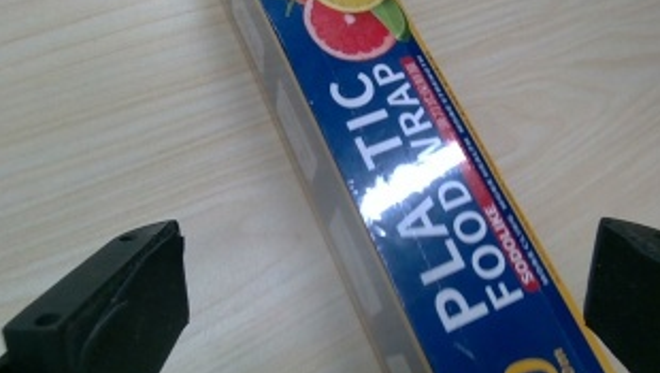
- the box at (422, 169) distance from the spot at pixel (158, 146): 11.1 centimetres
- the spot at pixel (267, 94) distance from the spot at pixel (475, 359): 13.4 centimetres
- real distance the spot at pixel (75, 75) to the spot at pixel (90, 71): 0.6 centimetres
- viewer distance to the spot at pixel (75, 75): 19.8 centimetres
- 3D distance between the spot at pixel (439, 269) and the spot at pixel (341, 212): 3.8 centimetres
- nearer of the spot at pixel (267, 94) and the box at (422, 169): The box at (422, 169)
